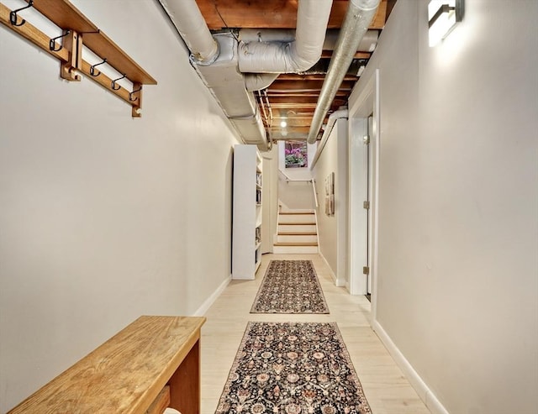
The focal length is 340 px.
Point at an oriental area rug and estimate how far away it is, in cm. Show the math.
Pixel: (290, 289)
Edge pixels: (258, 291), (320, 287)
Size in pixels = sqrt((320 - 258)**2 + (291 - 287)**2) = 62 px
True size ~ 72.3 cm
Distance from the camera = focal length * true size / size in pixels = 340 * 72.3 / 62 = 396.5 cm
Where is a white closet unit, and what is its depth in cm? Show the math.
Pixel: (247, 212)
Edge pixels: (245, 278), (247, 145)
Size in pixels = sqrt((247 - 245)**2 + (278 - 145)**2) = 133 px
True size ~ 173.2 cm
Distance from the camera = focal length * true size / size in pixels = 340 * 173.2 / 133 = 442.8 cm
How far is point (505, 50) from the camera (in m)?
1.56
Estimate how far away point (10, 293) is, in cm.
147.5
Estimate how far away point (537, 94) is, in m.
1.46
